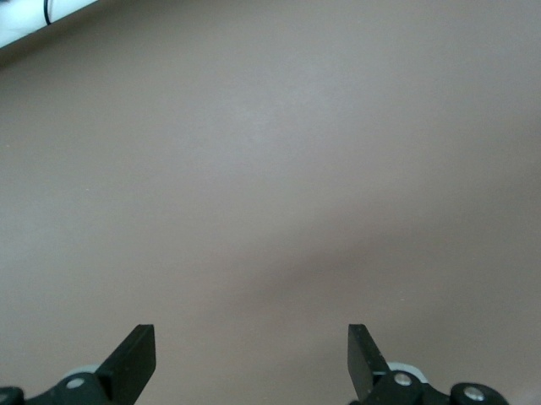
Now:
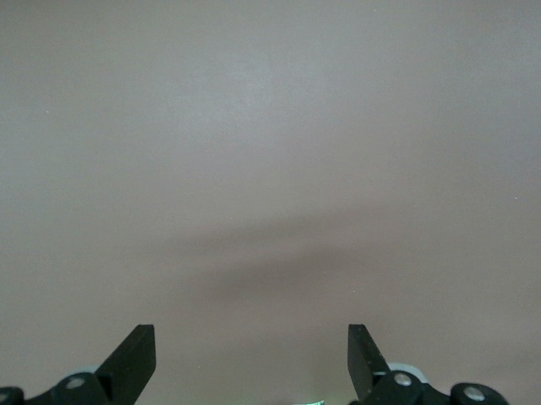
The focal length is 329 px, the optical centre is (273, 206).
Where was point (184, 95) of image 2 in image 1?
[198, 147]
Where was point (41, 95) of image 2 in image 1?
[78, 176]
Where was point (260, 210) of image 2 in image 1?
[290, 237]
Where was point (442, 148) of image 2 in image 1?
[462, 136]
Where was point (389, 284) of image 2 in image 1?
[438, 286]
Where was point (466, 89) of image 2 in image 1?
[473, 72]
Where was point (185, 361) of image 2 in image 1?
[250, 395]
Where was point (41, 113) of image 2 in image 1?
[81, 191]
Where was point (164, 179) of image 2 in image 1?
[195, 226]
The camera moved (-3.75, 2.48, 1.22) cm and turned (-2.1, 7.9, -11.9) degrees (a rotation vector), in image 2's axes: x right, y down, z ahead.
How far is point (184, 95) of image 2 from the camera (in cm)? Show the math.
Same point in image 1: (198, 147)
Lens distortion: small
Without the rotation = (198, 147) rotated by (2.1, -7.9, 11.9) degrees = (164, 112)
Shift in x = 164 - 184 = -20 px
Pixels from centre = 164 - 273 = -109 px
Depth = (focal length * move right - pixels from centre * move ahead) / shift = (329 * (-3.75) - (-109) * 1.22) / (-20) = (-1233.75 - (-132.98)) / (-20) = -1100.77 / (-20) = 55.0 cm
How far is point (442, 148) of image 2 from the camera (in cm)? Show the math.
Same point in image 1: (462, 136)
Lens distortion: small
Without the rotation = (462, 136) rotated by (2.1, -7.9, 11.9) degrees = (418, 162)
Shift in x = 418 - 442 = -24 px
Pixels from centre = 418 - 273 = 145 px
Depth = (focal length * move right - pixels from centre * move ahead) / shift = (329 * (-3.75) - 145 * 1.22) / (-24) = (-1233.75 - 176.9) / (-24) = -1410.65 / (-24) = 58.8 cm
